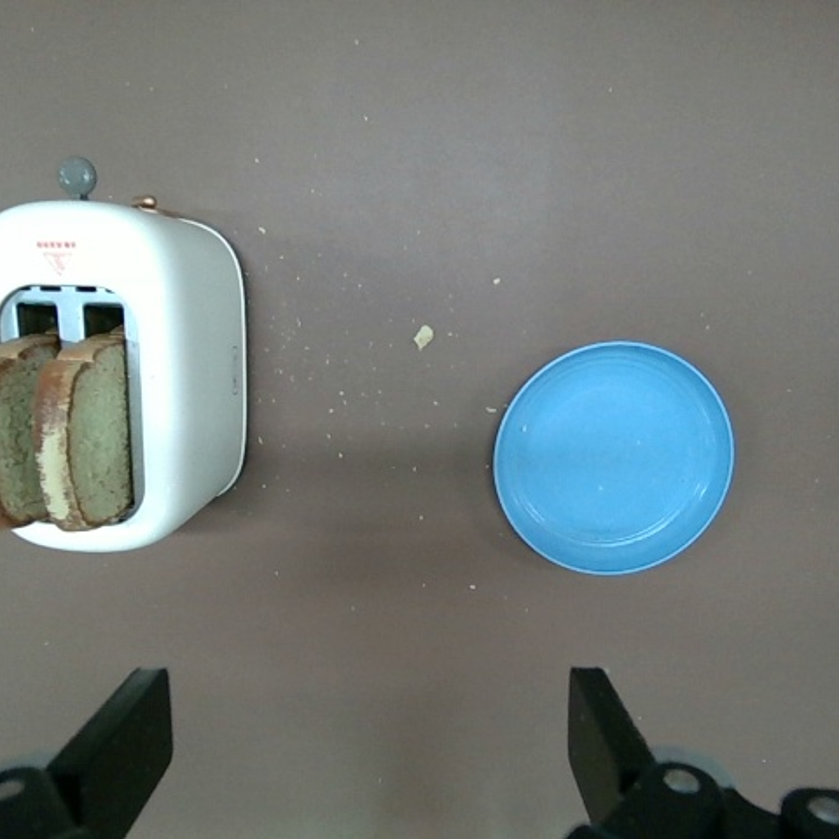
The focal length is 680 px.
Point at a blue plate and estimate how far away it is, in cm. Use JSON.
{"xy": [612, 446], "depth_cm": 57.4}
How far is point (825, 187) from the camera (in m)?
0.536
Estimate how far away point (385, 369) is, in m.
0.570
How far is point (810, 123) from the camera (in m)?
0.527
